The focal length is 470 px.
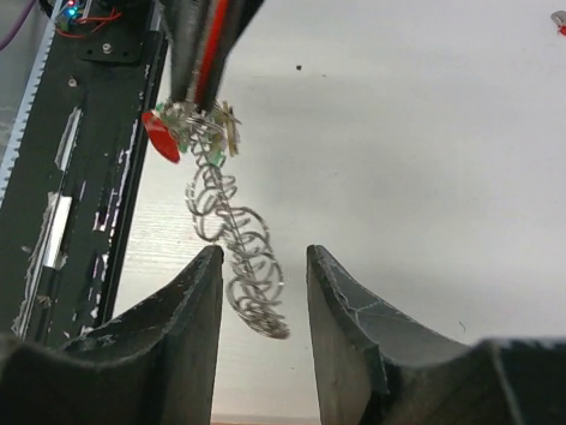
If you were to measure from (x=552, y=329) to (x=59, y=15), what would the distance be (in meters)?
0.584

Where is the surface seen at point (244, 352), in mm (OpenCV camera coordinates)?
(-33, 119, 401)

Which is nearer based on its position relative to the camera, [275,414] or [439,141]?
[275,414]

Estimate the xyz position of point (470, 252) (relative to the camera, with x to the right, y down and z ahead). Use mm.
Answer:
(173, 37, 435)

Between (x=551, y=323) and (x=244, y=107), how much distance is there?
0.351 m

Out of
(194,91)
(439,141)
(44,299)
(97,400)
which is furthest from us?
(439,141)

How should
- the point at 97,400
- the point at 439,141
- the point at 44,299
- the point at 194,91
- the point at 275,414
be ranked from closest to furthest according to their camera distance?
1. the point at 97,400
2. the point at 194,91
3. the point at 275,414
4. the point at 44,299
5. the point at 439,141

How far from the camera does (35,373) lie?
34 mm

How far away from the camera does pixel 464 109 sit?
489mm

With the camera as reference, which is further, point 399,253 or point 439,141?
point 439,141

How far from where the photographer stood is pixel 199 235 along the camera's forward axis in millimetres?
435

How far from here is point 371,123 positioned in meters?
0.481

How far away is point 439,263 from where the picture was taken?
1.414 ft

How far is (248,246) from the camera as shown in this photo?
1.420ft

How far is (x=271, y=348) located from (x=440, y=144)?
260 millimetres

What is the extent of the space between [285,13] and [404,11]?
0.137 meters

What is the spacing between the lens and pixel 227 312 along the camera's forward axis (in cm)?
41.2

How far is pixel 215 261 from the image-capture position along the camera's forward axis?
0.130m

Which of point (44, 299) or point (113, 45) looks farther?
point (113, 45)

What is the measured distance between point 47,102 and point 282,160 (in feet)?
0.835

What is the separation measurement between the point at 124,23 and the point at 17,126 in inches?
6.32

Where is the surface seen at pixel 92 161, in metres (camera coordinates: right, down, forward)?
(-0.189, -0.051, 0.458)

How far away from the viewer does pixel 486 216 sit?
1.470 ft
